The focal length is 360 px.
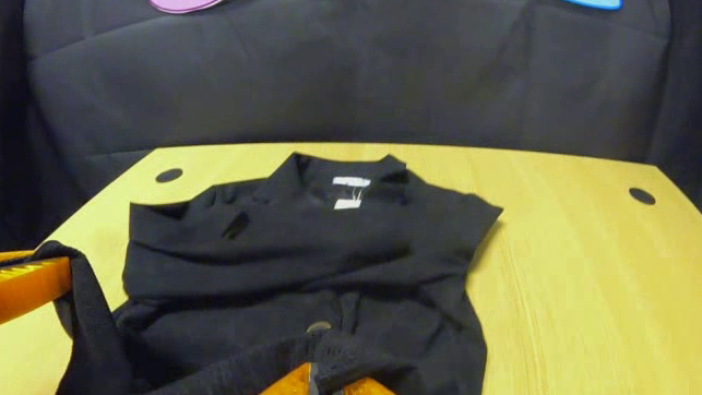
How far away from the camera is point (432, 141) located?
0.70 metres

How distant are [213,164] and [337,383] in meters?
0.58

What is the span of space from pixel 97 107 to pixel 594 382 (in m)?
1.03

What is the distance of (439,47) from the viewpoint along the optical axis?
59.5 cm

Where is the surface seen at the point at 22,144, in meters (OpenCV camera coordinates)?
(-0.891, -0.219, 0.676)

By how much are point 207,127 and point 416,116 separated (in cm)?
44.2

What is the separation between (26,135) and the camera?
685mm

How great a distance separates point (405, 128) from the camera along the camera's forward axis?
694 mm

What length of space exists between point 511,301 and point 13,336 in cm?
54.3

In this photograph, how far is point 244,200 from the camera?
0.48 m

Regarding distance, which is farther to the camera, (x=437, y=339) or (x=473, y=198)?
(x=473, y=198)

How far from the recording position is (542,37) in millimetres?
542

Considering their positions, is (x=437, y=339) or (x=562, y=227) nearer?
(x=437, y=339)

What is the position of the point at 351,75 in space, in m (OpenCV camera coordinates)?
(0.005, -0.264, 0.652)

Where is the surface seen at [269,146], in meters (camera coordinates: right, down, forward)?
(-0.155, -0.115, 0.681)

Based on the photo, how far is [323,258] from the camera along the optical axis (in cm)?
30.8

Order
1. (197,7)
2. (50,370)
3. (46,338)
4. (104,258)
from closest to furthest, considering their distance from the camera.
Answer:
(50,370) < (46,338) < (104,258) < (197,7)

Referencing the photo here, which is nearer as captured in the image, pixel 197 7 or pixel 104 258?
pixel 104 258

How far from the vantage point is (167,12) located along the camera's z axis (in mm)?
595

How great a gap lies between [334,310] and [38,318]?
1.138ft

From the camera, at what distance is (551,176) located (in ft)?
1.74

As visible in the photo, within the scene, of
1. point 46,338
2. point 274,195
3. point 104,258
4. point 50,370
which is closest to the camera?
point 50,370

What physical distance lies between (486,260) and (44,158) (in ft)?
3.64
